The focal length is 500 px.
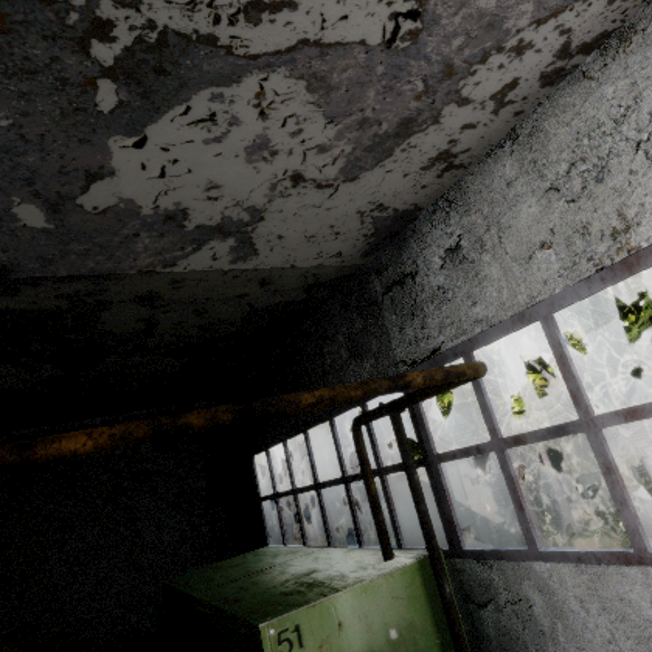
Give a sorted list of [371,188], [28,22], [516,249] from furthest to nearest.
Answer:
[371,188] → [516,249] → [28,22]

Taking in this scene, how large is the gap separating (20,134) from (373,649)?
5307 millimetres

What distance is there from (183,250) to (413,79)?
3.36 metres

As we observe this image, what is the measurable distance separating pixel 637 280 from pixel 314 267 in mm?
5086

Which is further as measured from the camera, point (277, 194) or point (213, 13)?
point (277, 194)

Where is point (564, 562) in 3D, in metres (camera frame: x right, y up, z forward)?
(2.45, -2.39, 5.24)

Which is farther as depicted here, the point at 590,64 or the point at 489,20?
the point at 590,64

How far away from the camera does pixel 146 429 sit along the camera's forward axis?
283cm

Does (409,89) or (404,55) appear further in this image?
(409,89)

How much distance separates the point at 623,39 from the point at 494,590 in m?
6.03

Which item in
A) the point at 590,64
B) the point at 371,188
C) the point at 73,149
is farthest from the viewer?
the point at 371,188

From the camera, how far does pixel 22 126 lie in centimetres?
362

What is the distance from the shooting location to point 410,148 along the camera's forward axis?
5.02 meters

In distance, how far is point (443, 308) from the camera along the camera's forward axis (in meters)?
6.41

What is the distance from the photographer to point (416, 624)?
5098 millimetres

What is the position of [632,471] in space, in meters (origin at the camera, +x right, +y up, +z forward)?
(13.20, -6.11, 21.52)

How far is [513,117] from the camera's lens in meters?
4.91

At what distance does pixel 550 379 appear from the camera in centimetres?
1096

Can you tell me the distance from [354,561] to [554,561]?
2247mm

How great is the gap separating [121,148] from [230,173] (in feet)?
3.34

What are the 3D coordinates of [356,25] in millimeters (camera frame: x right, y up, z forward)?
(220, 2170, 3383)

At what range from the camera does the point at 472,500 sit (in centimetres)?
1775

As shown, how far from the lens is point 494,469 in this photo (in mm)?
18579
